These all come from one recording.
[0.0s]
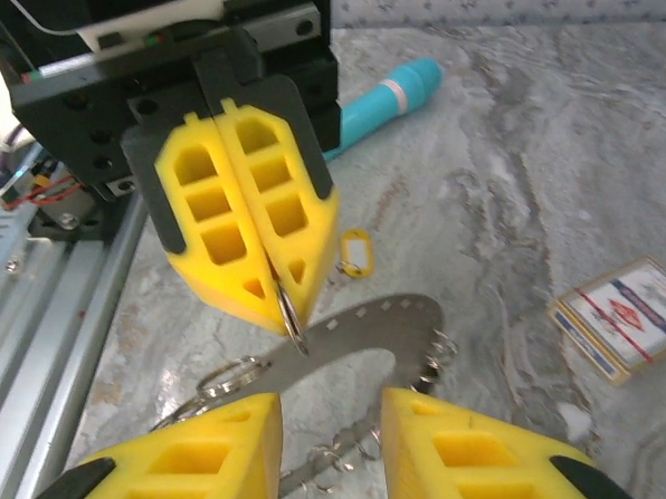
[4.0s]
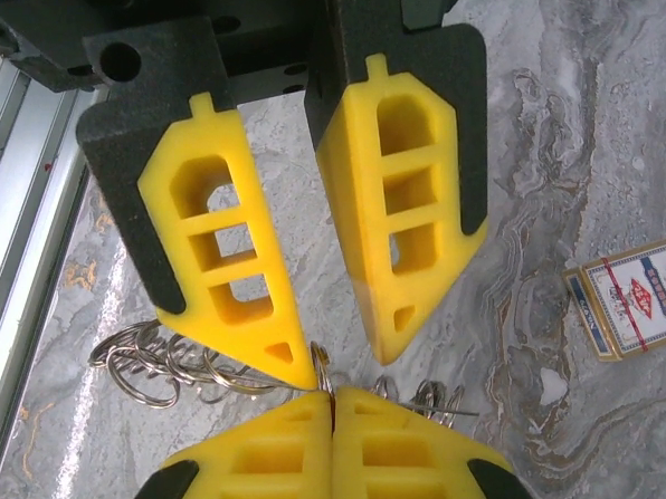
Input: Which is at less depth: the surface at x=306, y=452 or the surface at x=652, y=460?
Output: The surface at x=306, y=452
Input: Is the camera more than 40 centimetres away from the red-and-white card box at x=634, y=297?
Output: No
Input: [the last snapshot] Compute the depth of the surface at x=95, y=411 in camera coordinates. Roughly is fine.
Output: Approximately 22 centimetres
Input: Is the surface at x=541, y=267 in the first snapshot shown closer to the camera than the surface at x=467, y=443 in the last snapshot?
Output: No
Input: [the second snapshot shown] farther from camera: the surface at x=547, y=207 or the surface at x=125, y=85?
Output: The surface at x=547, y=207
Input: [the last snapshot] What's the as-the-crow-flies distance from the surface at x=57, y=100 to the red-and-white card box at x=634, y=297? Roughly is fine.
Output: Approximately 37 centimetres
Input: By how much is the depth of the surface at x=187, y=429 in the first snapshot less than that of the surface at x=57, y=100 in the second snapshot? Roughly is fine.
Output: 19 centimetres
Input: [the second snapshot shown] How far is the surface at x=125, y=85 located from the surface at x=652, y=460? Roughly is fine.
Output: Approximately 33 centimetres
